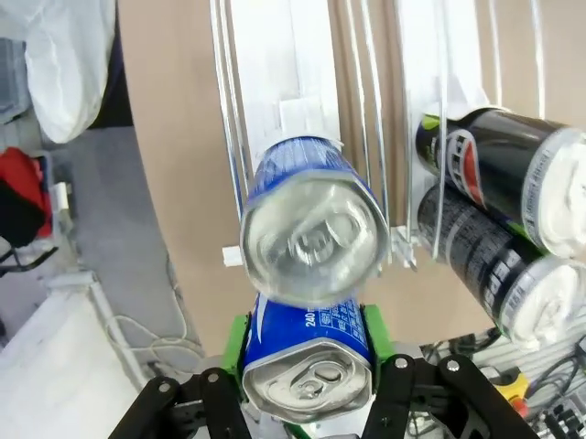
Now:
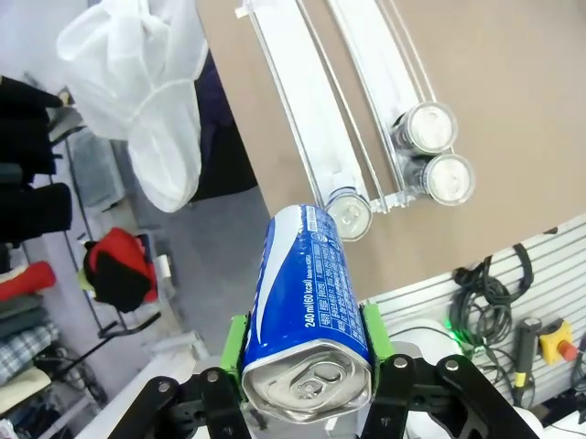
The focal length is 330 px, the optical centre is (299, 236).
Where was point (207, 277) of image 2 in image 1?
[109, 212]
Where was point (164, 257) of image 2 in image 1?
[62, 185]
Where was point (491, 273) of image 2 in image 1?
hidden
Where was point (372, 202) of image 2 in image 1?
hidden
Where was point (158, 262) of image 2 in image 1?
[55, 191]
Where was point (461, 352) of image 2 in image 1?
hidden
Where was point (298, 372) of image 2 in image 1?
moved
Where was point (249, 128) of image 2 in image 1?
[142, 53]
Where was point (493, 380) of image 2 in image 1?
[427, 423]
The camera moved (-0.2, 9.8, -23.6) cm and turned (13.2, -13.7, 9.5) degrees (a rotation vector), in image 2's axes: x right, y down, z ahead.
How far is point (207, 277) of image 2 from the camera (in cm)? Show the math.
Match in image 1: (109, 212)
Lens distortion: too large to triangulate
Depth ~ 153.4 cm
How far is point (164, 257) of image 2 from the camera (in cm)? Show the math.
Match in image 1: (62, 185)
Lens distortion: too large to triangulate
Depth ~ 144.1 cm
